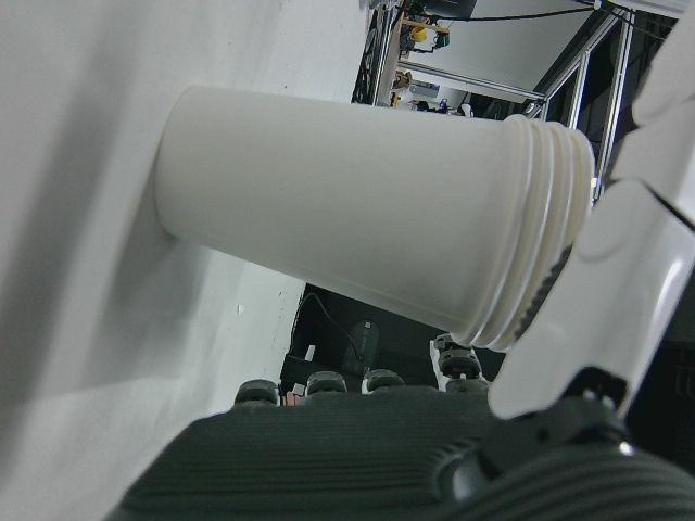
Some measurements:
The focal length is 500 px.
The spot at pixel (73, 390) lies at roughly 14.0 cm from the camera.
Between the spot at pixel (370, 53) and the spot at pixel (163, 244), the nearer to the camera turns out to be the spot at pixel (163, 244).
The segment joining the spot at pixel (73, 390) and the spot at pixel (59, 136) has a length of 7.1 cm.
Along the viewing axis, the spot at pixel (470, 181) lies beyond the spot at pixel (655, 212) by 6.4 cm.
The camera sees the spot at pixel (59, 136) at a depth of 10.9 cm.
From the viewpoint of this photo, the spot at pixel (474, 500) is 6.7 cm away.
